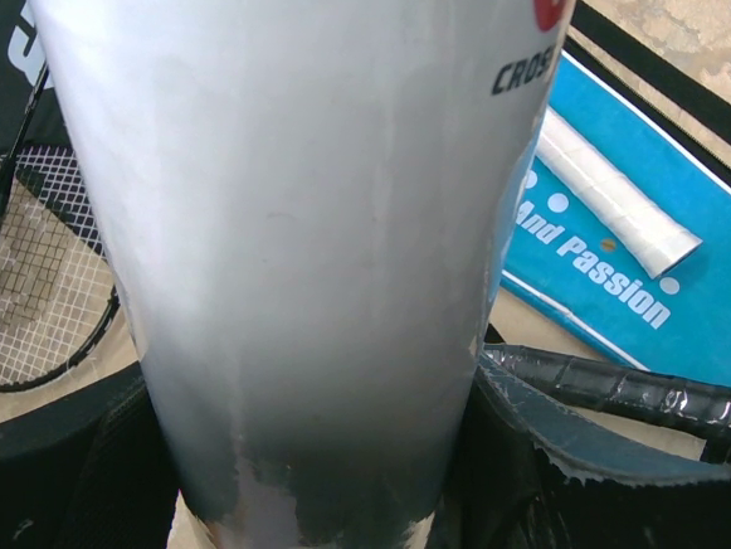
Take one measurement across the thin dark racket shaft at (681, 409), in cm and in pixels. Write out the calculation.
Physical size ~ 2.4 cm
Endpoints: (678, 429), (687, 379)
Apparent size = sqrt((687 - 678)**2 + (429 - 379)**2) = 51 px
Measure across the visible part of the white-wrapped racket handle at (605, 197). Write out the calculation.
Physical size ~ 2.6 cm
Endpoints: (593, 212), (625, 176)
Apparent size = sqrt((625 - 593)**2 + (212 - 176)**2) = 48 px
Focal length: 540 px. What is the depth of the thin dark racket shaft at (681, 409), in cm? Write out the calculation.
Distance from the camera = focal length * physical size / apparent size = 540 * 2.4 / 51 = 25.4 cm
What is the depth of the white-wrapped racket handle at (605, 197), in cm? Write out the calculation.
Distance from the camera = focal length * physical size / apparent size = 540 * 2.6 / 48 = 29.2 cm
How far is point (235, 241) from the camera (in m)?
0.058
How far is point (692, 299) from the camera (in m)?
0.289
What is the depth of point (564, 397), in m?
0.264
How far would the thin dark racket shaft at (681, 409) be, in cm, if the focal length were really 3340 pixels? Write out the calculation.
Distance from the camera = focal length * physical size / apparent size = 3340 * 2.4 / 51 = 157.2 cm
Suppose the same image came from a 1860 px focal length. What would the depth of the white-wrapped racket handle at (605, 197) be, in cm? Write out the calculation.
Distance from the camera = focal length * physical size / apparent size = 1860 * 2.6 / 48 = 100.8 cm
